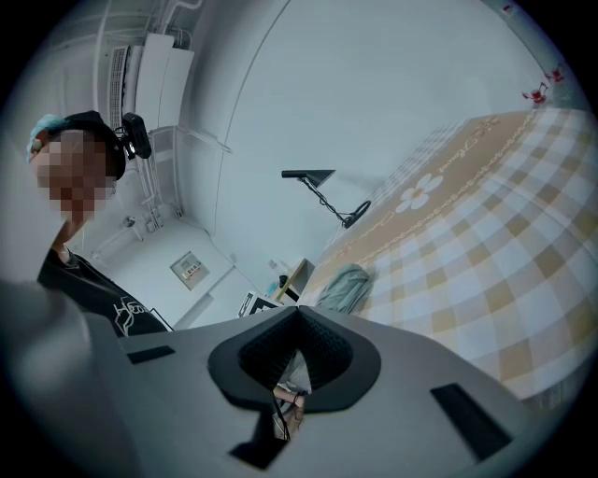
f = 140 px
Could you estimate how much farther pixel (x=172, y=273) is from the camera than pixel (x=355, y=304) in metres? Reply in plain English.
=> 1.56 m, approximately.
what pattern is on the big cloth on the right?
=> tan and white checks with a flower design
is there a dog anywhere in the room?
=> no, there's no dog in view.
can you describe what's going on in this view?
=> it's a fisheye view of a room with pale walls, with a large cloth-covered surface on the right and a black desk lamp near the middle. a person with a blurred face and a dark top is on the left. the grey and black body of the device fills the bottom of the view.
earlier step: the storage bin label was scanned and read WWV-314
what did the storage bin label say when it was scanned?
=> the label read WWV-314.
